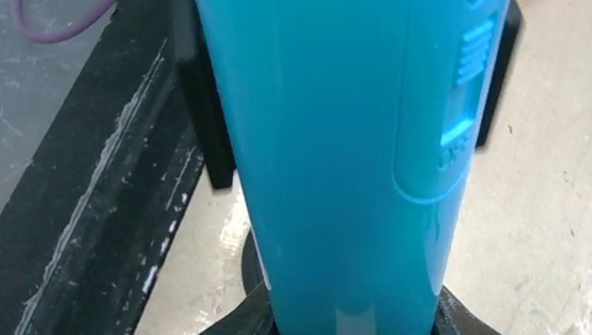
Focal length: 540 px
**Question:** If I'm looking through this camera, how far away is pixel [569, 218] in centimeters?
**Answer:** That's 34.0 cm.

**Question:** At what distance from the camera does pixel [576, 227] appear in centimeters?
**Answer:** It's roughly 33.7 cm from the lens.

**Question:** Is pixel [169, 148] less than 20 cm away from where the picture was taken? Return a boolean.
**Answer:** False

